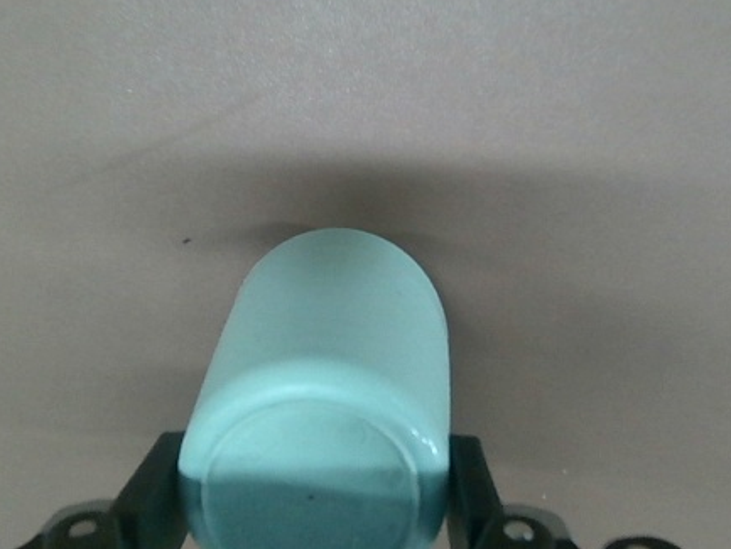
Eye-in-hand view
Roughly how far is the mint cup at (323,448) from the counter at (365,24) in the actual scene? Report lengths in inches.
5.1
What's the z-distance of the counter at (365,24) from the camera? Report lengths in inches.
7.8
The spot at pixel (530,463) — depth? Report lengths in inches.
9.3
